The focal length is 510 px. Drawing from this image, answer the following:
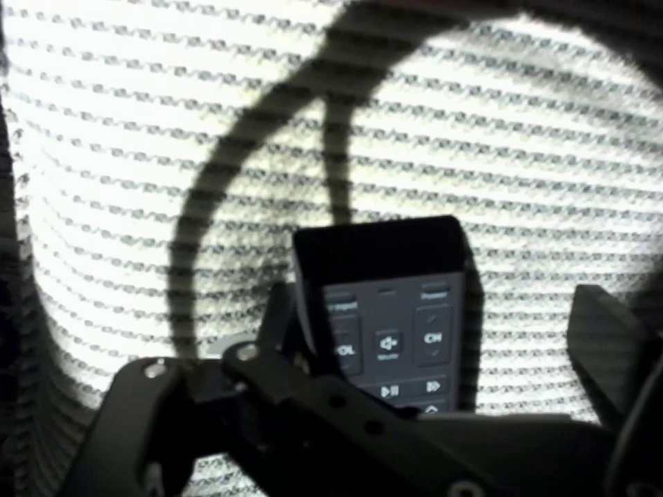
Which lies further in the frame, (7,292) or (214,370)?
(7,292)

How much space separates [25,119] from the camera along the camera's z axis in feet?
0.45

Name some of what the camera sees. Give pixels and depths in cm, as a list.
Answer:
- remote (391, 339): 14.5 cm

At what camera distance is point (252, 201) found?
137 millimetres

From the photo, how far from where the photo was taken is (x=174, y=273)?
13.9cm

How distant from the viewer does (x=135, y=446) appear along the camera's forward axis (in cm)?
8.6

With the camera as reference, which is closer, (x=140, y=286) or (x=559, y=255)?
(x=140, y=286)

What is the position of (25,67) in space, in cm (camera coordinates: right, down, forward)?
(-7.6, -4.5, 12.7)

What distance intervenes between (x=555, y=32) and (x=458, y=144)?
0.04 m

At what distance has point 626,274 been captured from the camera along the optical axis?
6.92 inches

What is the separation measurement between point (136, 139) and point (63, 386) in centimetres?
8.1

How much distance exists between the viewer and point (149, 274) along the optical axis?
137 millimetres

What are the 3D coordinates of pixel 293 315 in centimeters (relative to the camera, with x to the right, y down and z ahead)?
(-1.0, 1.8, 13.7)

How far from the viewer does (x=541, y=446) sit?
89 mm

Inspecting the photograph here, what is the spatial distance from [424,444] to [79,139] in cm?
10.8

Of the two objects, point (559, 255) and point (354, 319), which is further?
point (559, 255)

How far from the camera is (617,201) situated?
0.535 feet

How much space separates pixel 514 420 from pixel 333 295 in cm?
5.8
